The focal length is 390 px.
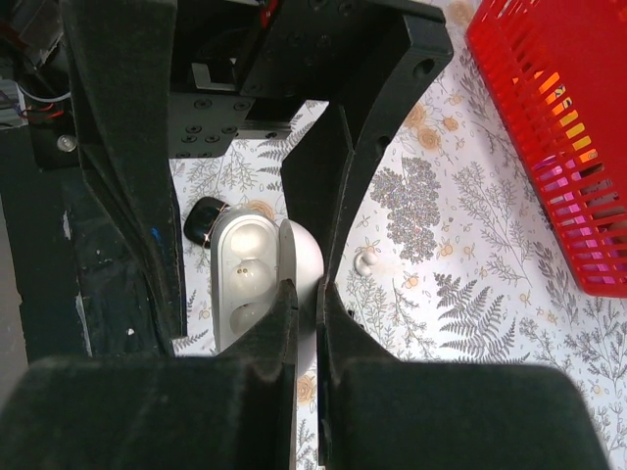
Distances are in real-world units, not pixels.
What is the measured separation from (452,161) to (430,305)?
0.600ft

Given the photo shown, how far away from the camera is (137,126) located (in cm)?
10.3

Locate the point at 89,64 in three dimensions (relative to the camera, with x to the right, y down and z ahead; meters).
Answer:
(-0.051, -0.040, 0.087)

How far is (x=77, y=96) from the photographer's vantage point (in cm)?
11.1

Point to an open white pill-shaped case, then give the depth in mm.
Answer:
(245, 284), 147 mm

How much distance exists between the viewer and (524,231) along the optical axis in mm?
476

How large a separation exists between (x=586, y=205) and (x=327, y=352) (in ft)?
1.488

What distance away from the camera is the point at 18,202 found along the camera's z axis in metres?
0.394

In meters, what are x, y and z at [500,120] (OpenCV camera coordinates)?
(0.246, -0.156, 0.505)

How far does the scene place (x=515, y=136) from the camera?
48.5 centimetres

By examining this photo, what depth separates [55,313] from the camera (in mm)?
379

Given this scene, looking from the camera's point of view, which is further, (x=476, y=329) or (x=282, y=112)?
(x=476, y=329)

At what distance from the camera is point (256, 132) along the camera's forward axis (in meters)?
0.183

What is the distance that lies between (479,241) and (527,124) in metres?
0.152

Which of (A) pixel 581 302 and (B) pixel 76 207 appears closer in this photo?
(B) pixel 76 207

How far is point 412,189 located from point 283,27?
1.232 feet

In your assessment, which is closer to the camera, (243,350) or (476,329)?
(243,350)

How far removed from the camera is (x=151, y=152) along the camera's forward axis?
4.34 inches
